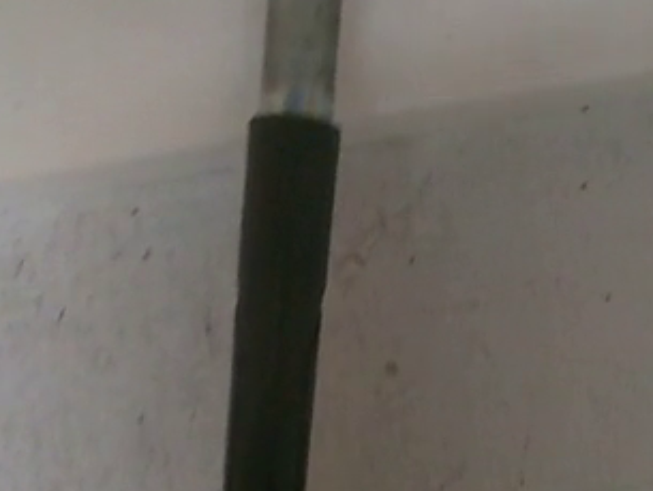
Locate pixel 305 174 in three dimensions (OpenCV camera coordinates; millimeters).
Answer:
(-3, -9, 110)

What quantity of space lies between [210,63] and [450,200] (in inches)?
1.63

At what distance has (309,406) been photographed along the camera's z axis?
11.4 cm

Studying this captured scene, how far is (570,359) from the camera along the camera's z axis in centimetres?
12.8

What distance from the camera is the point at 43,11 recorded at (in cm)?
11.8

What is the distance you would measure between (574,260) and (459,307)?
19mm

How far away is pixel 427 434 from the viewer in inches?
4.91

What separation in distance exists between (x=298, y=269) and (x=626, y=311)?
0.176ft

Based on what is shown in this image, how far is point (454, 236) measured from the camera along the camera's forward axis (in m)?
0.130

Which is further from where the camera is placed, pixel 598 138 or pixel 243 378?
pixel 598 138

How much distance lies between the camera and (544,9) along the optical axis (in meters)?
0.121

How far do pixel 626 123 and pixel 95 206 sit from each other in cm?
8.3

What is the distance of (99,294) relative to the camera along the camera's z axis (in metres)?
0.125

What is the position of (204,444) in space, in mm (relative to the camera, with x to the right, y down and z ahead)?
(-18, 30, 123)

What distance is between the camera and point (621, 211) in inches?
5.16

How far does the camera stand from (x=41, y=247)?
0.126 m

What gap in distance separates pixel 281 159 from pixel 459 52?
31 millimetres

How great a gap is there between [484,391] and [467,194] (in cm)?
3.0

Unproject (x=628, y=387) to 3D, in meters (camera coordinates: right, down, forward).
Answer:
(0.046, 0.022, 0.127)
